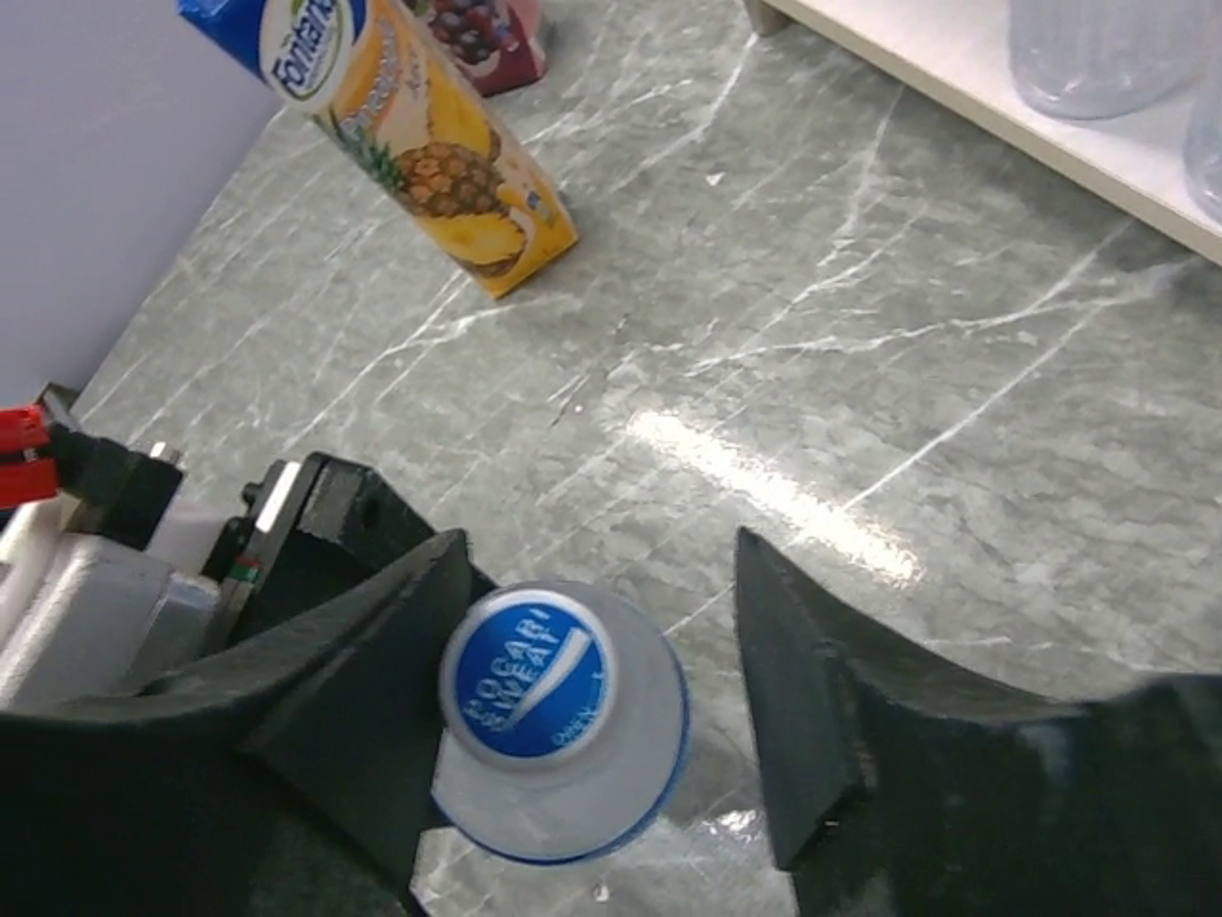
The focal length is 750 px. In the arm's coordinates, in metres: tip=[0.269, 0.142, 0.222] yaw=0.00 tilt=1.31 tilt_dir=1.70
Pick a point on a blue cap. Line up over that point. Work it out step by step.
Blue cap: pixel (527, 669)
Spot straight below the gripper: (837, 672)
Gap right in the picture ~ -0.001 m
Gap up in the picture ~ -0.026 m
Picture right, in the arm's axes = (cos(yaw), sin(yaw)) = (cos(0.00), sin(0.00)) = (1.000, 0.000)
Picture up, in the arm's axes = (-sin(yaw), cos(yaw)) = (0.000, 1.000)
Move = gap right * picture right + gap up * picture up = -0.001 * (1.000, 0.000) + (-0.026) * (0.000, 1.000) = (-0.001, -0.026) m
Goal = tip + move = (0.269, 0.142) + (-0.001, -0.026) = (0.268, 0.116) m
Length of the move = sqrt((-0.001)**2 + (-0.026)**2) = 0.026 m
Already lined up (within 0.02 m)? 0.026 >= 0.02, so no
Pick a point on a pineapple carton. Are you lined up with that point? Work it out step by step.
Pineapple carton: pixel (354, 65)
Spot straight below the gripper: (837, 672)
Gap right in the picture ~ -0.153 m
Gap up in the picture ~ 0.256 m
Picture right, in the arm's axes = (cos(yaw), sin(yaw)) = (cos(0.00), sin(0.00)) = (1.000, 0.000)
Picture up, in the arm's axes = (-sin(yaw), cos(yaw)) = (0.000, 1.000)
Move = gap right * picture right + gap up * picture up = -0.153 * (1.000, 0.000) + 0.256 * (0.000, 1.000) = (-0.153, 0.256) m
Goal = tip + move = (0.269, 0.142) + (-0.153, 0.256) = (0.116, 0.398) m
Length of the move = sqrt((-0.153)**2 + 0.256**2) = 0.298 m
Lined up (within 0.02 m)? 0.298 >= 0.02, so no
